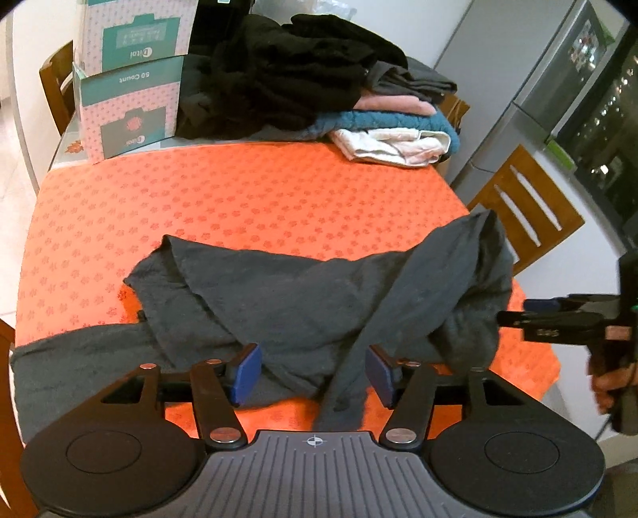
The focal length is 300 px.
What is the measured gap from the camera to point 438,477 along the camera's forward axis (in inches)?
1.67

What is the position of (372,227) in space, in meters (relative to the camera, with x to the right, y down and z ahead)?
(0.069, -0.057, 0.398)

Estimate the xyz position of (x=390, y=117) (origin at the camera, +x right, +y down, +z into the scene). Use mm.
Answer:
(128, -280, 489)

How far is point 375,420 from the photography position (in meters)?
0.24

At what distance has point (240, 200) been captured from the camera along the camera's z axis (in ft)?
1.15

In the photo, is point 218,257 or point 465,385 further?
point 218,257

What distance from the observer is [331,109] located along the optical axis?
43.6 cm

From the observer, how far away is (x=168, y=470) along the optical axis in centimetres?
4.1

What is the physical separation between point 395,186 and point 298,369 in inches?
14.28

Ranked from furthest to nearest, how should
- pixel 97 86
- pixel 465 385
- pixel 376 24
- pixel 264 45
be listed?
pixel 376 24 → pixel 264 45 → pixel 97 86 → pixel 465 385

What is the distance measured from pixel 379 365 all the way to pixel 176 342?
0.19 m

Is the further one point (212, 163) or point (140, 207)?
point (212, 163)

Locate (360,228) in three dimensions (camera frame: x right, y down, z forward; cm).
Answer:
(5.1, -5.4, 38.8)

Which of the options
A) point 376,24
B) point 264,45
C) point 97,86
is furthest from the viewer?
point 376,24

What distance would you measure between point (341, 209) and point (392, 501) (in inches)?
14.99

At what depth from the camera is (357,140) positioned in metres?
0.47

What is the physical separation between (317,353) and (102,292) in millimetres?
213

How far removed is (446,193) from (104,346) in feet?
1.93

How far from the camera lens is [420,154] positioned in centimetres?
53.9

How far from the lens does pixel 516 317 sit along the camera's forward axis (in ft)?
0.79

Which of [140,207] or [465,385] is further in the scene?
[140,207]

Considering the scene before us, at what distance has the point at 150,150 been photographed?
358 millimetres

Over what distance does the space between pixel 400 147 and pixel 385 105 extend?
0.293ft
